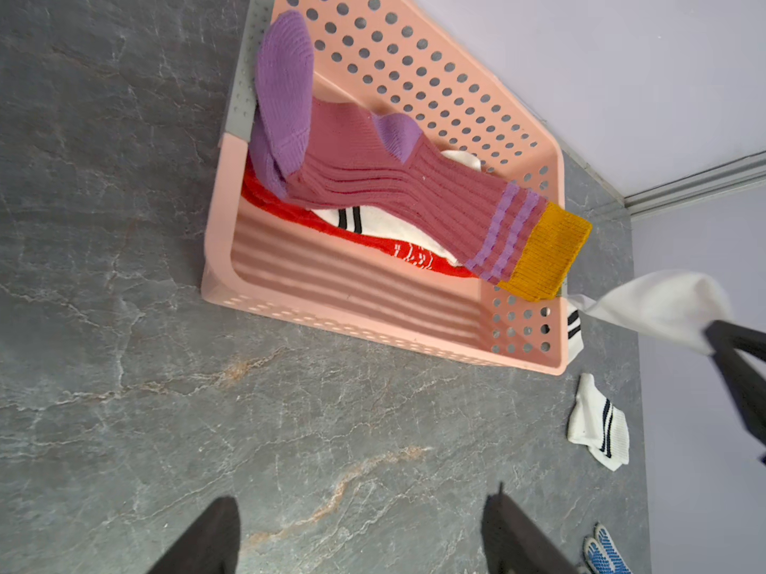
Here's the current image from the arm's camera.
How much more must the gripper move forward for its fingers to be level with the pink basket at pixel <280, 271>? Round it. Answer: 17 centimetres.
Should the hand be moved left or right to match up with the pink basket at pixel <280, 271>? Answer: Left.
